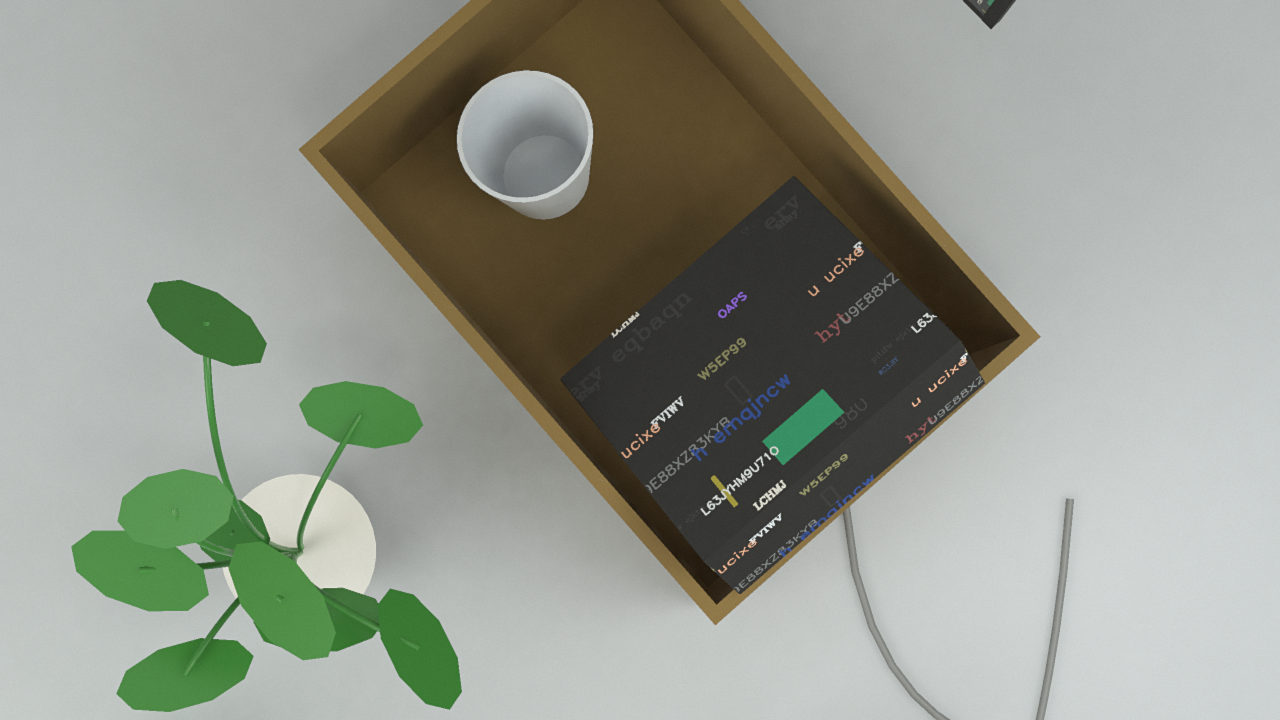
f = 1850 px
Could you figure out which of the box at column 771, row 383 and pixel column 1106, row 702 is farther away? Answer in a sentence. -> When the box at column 771, row 383 and pixel column 1106, row 702 are compared by camera distance, the farther is pixel column 1106, row 702.
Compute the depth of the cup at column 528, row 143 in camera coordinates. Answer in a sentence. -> Seen from the camera, the cup at column 528, row 143 lies at a depth of 1.25m.
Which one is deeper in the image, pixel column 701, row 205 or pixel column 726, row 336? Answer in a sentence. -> For pixel column 726, row 336 versus pixel column 701, row 205, the deeper object is pixel column 701, row 205.
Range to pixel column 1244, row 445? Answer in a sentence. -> The depth of pixel column 1244, row 445 is 1.27m.
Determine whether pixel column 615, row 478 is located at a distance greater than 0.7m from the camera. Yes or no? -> Yes.
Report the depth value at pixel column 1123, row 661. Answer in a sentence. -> Seen from the camera, pixel column 1123, row 661 lies at a depth of 1.27m.
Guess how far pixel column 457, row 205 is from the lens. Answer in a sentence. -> From where the picture was taken, pixel column 457, row 205 is about 1.28m away.
